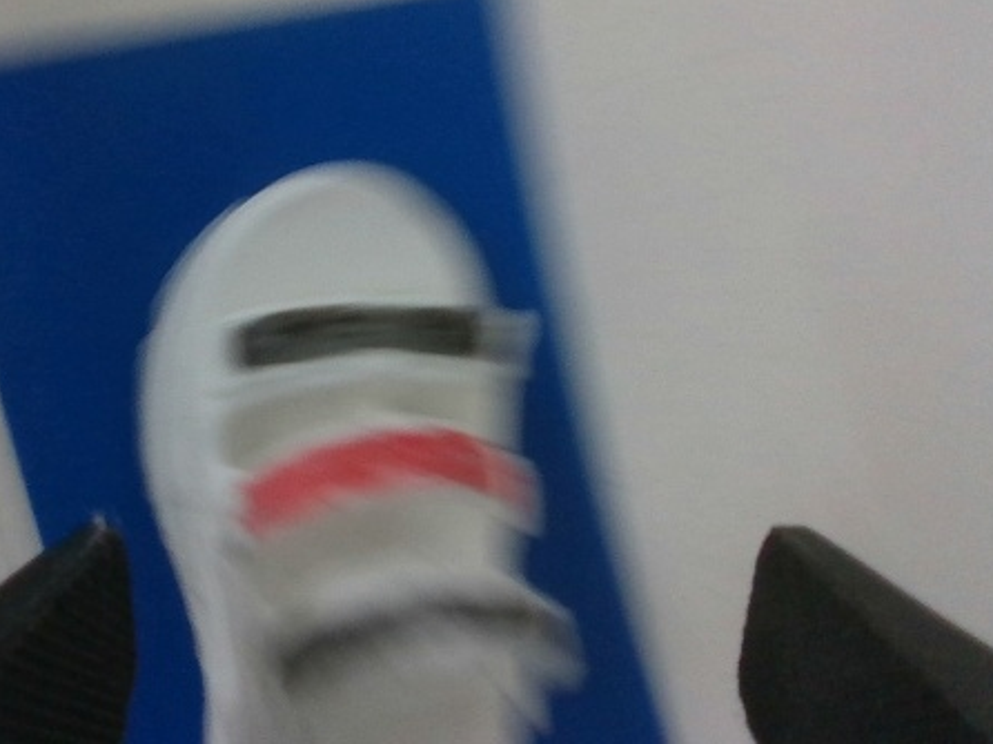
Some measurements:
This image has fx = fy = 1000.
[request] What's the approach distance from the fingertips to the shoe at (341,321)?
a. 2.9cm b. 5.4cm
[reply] b
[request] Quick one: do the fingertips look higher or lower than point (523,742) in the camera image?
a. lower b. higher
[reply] b
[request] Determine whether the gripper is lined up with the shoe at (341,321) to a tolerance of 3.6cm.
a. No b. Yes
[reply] b
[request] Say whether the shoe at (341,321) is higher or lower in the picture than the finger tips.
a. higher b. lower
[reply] a
